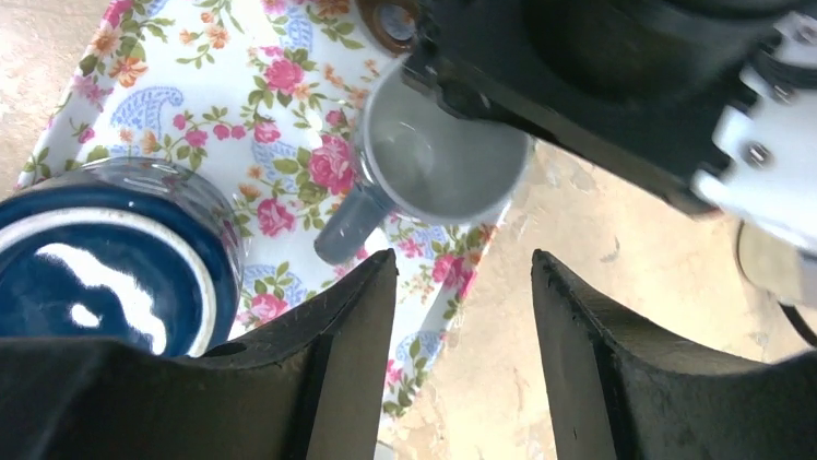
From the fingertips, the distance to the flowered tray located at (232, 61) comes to 16.8 centimetres.
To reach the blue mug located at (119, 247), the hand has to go left.
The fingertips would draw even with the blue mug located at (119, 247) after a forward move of 1.0 centimetres.
